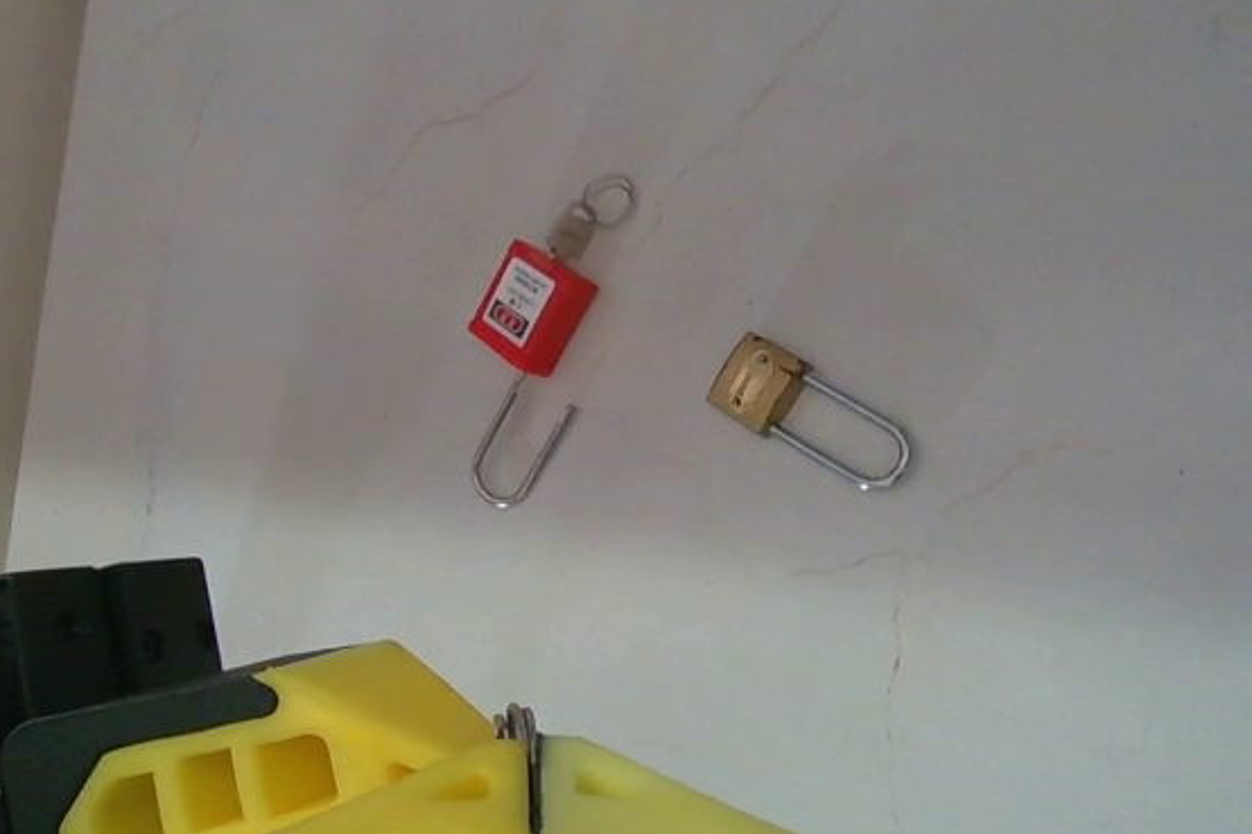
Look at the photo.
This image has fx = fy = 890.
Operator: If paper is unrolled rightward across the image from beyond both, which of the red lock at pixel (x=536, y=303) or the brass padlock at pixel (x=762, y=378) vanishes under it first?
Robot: The red lock
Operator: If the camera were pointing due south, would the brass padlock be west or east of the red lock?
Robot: West
